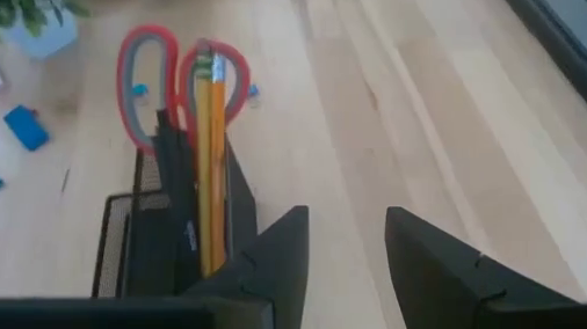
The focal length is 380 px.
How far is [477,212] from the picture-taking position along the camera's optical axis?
290 millimetres

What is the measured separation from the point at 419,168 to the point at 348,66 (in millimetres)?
135

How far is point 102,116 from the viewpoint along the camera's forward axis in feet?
1.241

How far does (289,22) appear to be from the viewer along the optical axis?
432 mm

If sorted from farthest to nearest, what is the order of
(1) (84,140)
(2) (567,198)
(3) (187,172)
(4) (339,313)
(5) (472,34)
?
(5) (472,34), (1) (84,140), (2) (567,198), (4) (339,313), (3) (187,172)

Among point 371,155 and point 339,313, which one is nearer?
point 339,313

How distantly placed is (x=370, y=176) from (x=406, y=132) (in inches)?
2.27

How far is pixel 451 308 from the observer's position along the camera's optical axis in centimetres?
6.5

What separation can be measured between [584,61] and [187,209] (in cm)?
37.4

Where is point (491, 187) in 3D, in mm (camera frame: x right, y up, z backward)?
(162, -18, -300)

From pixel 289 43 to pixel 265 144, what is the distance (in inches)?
5.28

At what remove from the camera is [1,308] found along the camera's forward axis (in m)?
0.037

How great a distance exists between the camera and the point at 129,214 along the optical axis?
302mm

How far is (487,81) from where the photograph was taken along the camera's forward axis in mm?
360

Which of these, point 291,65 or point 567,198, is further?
point 291,65

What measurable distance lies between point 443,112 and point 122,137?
0.301 metres

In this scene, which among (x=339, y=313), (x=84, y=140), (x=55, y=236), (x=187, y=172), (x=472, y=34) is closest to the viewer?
(x=187, y=172)

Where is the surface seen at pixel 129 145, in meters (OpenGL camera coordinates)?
(-0.151, 0.018, -0.356)

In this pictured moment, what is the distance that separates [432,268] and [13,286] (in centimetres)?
33.3

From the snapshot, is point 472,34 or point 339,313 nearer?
point 339,313

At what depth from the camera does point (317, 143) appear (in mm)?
340

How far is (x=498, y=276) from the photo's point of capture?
0.063 m

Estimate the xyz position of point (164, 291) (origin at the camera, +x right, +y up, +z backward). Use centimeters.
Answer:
(-9.4, -9.3, -27.8)
